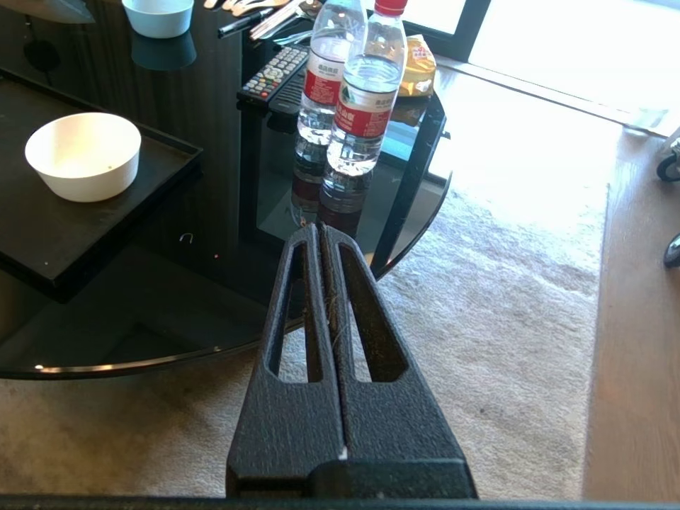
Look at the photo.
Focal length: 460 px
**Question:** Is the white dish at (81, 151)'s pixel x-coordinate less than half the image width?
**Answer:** yes

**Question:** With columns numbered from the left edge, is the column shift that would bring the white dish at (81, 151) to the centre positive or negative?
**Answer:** positive

